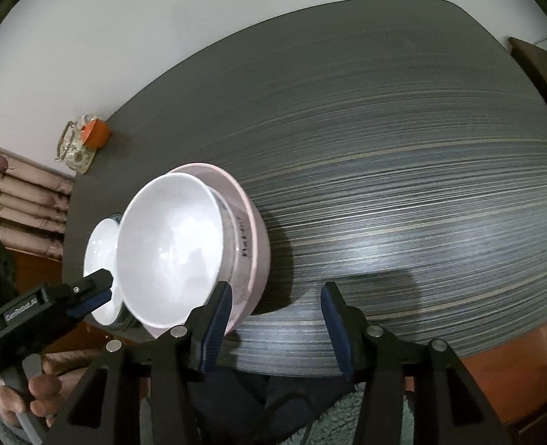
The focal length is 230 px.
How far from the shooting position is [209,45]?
1.244 ft

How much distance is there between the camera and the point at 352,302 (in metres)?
0.182

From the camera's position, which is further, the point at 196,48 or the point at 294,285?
the point at 196,48

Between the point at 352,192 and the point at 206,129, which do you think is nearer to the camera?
the point at 352,192

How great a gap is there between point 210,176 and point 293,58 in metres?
0.239

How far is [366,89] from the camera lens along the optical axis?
0.217 m

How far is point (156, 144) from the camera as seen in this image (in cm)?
34.7

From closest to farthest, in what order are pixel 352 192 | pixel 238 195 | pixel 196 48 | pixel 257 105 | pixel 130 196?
pixel 238 195
pixel 352 192
pixel 257 105
pixel 130 196
pixel 196 48

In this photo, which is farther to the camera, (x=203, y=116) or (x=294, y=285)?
(x=203, y=116)

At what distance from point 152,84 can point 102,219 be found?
0.350 m

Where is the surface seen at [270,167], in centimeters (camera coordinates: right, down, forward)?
(-0.3, -5.8, 24.2)

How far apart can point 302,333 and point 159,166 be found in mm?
311

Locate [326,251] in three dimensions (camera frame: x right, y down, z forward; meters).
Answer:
(0.048, 0.026, 0.201)

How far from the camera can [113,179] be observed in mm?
397

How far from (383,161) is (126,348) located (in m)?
0.233

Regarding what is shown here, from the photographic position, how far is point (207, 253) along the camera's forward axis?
17.5 cm

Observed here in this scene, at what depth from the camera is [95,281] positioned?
15.4cm

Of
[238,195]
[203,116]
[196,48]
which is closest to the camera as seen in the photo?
[238,195]

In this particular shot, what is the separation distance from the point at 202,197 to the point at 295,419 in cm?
23.8

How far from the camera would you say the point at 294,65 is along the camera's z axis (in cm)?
26.6

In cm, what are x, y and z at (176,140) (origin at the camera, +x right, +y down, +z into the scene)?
(-15.2, -13.0, 32.3)

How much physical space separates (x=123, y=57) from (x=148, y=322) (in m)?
0.580

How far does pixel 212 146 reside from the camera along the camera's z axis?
0.937 feet
